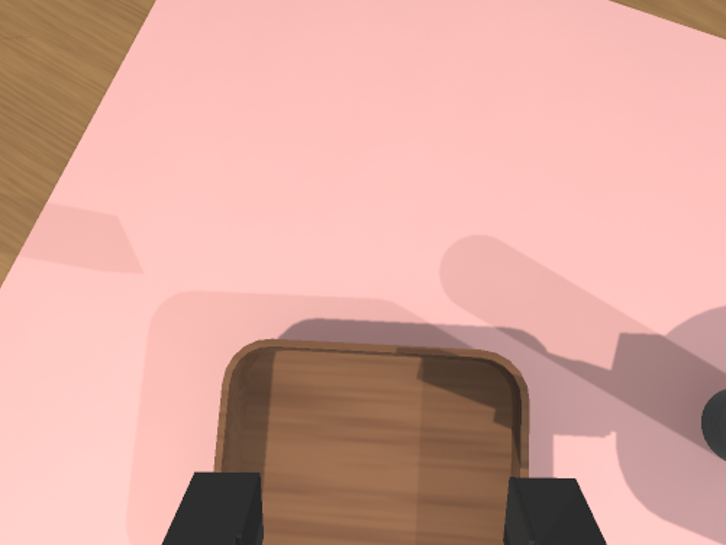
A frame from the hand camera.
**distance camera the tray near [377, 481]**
I'd say 9.5 inches.

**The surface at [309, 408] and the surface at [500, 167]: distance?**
I'd say 5.0 inches.

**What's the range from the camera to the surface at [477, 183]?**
The depth is 10.3 inches.

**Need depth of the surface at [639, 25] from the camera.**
That's 10.5 inches.

